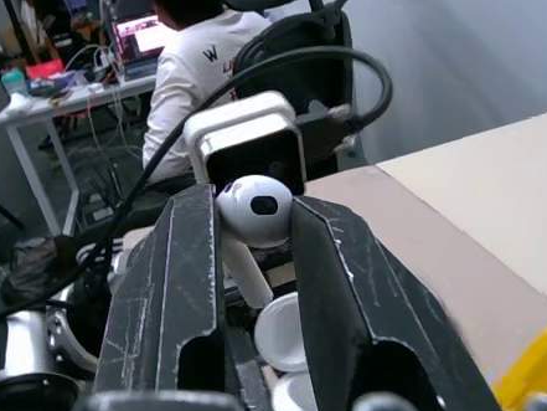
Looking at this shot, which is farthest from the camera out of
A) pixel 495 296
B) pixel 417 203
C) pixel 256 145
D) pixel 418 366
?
pixel 417 203

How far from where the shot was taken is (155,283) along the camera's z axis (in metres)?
0.067

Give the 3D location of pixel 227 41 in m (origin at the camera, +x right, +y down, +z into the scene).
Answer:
(-0.098, -0.351, 1.026)

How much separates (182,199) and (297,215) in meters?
0.023

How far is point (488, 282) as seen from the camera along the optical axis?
0.485 m

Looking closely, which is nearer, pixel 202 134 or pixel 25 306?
pixel 202 134

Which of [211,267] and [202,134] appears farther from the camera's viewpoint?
[202,134]

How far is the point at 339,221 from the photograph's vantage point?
83 millimetres

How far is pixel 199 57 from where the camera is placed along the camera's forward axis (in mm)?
1014

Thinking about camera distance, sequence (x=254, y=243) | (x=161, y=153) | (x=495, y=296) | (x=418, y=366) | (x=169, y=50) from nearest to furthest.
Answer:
(x=418, y=366)
(x=254, y=243)
(x=161, y=153)
(x=495, y=296)
(x=169, y=50)

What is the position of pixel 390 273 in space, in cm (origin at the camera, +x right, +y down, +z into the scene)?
(1.6, 1.0, 7.3)

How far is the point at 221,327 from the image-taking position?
0.206 feet

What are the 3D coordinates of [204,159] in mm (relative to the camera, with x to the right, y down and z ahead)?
(-27, -17, 184)

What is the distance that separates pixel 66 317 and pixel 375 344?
0.295 m

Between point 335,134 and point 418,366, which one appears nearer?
point 418,366

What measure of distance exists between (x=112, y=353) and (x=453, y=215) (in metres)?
0.581

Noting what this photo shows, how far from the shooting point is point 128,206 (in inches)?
11.30

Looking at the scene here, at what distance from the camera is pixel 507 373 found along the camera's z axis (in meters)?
0.328

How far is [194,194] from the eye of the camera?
9.2cm

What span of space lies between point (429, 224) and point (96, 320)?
407 millimetres

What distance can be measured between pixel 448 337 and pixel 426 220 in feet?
1.812

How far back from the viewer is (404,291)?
0.232 feet

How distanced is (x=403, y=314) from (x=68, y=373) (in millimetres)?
310
